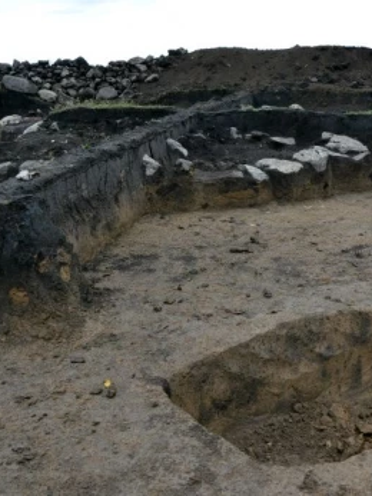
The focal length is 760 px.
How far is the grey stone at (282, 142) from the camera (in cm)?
870.3
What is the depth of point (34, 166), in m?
5.729
